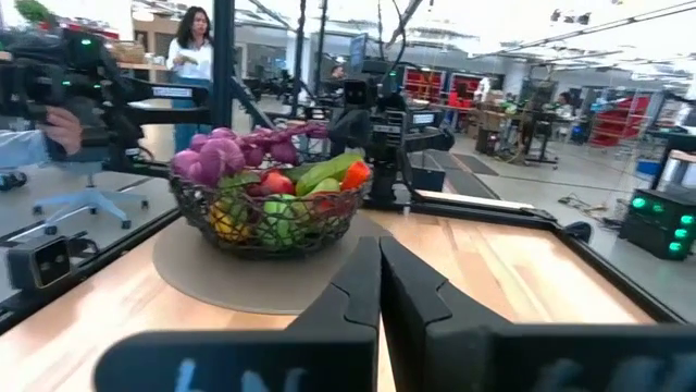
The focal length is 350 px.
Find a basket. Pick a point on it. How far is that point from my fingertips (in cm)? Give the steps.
Where the fingertips would meet: pixel (382, 254), depth ~ 10.9 cm
Basket: pixel (276, 227), depth ~ 46.0 cm
Ahead = object depth - fingertip depth = 46.0 - 10.9 = 35.1 cm
Right of the fingertips ~ -10.6 cm
Down from the fingertips ~ 2.3 cm
Distance = sqrt(ahead**2 + right**2 + down**2) = sqrt(35.1**2 + (-10.6)**2 + 2.3**2) = 36.7 cm
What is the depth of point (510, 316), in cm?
43.2
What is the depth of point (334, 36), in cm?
458.0
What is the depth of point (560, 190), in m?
4.685
